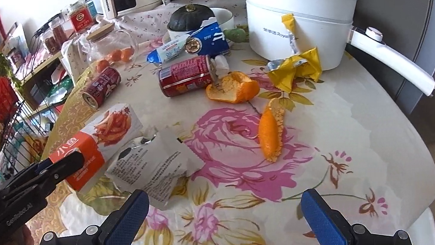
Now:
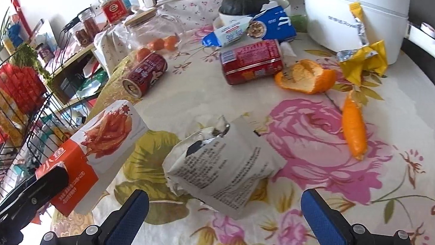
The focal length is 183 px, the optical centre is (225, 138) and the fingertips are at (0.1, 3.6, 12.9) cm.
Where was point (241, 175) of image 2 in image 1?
[158, 174]
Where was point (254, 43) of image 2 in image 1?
[188, 59]
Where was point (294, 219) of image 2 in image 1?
[208, 211]
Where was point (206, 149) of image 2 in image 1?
[132, 154]
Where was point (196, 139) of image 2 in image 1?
[129, 146]
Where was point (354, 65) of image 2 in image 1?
[284, 73]
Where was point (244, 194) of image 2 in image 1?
[165, 190]
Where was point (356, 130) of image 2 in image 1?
[266, 135]
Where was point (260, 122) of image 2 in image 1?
[187, 130]
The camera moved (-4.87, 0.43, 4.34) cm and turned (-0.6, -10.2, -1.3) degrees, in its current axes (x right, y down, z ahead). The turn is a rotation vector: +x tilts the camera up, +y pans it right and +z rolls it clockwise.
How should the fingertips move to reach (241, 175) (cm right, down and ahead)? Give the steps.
In image 1: (158, 174)
Lens distortion: too large to triangulate
Estimated depth ≈ 14.3 cm
Right of the camera = (x - centre x) · depth / focal length = (241 - 225) · 14.3 / 183 = 1.3 cm
Down from the camera = (y - centre y) · depth / focal length = (175 - 138) · 14.3 / 183 = 2.9 cm
Offset = (right, down, depth) - fingertips = (1.3, 2.9, 14.3) - (0.1, 3.6, 12.9) = (1.2, -0.7, 1.4) cm
If I closed now, would that point be between the fingertips? no
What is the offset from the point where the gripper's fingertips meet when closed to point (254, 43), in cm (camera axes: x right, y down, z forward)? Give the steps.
In image 1: (188, 59)
Lens distortion: too large to triangulate
Estimated depth ≈ 23.0 cm
Right of the camera ≈ 4.0 cm
Down from the camera ≈ -13.4 cm
Offset = (right, down, depth) - fingertips = (4.0, -13.4, 23.0) - (0.1, 3.6, 12.9) = (3.9, -17.0, 10.1) cm
If I closed now, would that point be between the fingertips? no
